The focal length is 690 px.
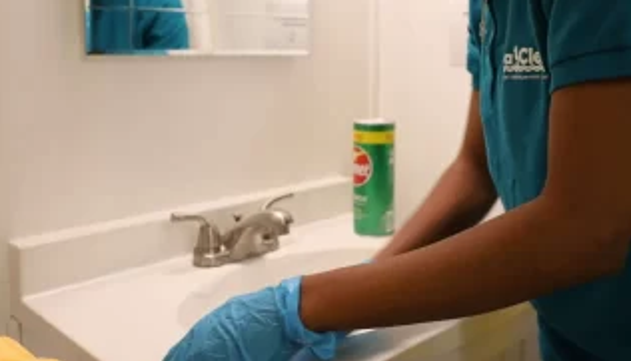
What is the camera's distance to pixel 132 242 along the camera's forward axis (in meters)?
1.13

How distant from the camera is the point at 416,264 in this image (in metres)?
0.64

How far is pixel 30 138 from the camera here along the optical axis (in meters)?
1.03

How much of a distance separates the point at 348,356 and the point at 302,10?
0.74 metres

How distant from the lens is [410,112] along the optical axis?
1461 mm

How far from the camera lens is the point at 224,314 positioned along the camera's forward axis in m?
0.73

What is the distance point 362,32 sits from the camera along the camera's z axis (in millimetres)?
1458

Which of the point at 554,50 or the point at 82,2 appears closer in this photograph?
the point at 554,50

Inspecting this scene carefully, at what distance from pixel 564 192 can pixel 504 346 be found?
1.61ft

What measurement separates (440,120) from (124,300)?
0.72 m

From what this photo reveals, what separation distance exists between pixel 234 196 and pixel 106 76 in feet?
1.07

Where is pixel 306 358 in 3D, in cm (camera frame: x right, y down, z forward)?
(-1, 20, 80)

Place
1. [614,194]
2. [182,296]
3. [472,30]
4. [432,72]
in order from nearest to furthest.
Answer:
1. [614,194]
2. [472,30]
3. [182,296]
4. [432,72]

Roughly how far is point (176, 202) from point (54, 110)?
264mm

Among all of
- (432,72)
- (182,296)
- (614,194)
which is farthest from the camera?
(432,72)

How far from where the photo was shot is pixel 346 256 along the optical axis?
125cm

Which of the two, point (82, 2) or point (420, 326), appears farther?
point (82, 2)

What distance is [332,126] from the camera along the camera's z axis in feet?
4.74

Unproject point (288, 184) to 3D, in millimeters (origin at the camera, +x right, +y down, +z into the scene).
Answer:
(-51, 5, 1383)

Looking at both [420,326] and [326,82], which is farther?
[326,82]

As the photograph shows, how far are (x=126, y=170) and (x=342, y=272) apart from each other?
1.84 ft

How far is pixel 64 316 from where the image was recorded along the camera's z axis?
38.0 inches

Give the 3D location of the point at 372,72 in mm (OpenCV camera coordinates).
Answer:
(127, -239, 1492)
